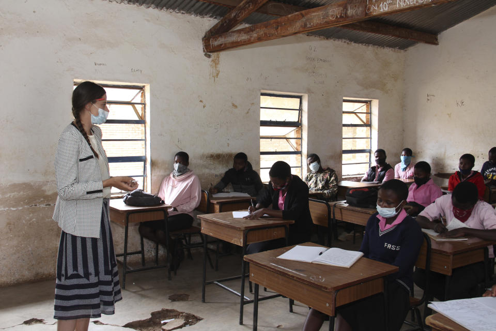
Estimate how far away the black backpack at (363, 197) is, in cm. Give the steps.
Endpoints: (345, 196), (377, 198)
Physical span ≈ 31.6 cm
Span in the image = √((377 - 345)² + (198 - 196)²) = 32 px
Focal length ≈ 430 px
Depth = focal length · physical span / span in the image = 430 · 31.6 / 32 = 424.6 cm
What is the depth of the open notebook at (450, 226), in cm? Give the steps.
Endpoints: (421, 229), (467, 238)
Physical span ≈ 35.9 cm
Span in the image = √((467 - 421)² + (238 - 229)²) = 47 px
Depth = focal length · physical span / span in the image = 430 · 35.9 / 47 = 328.4 cm
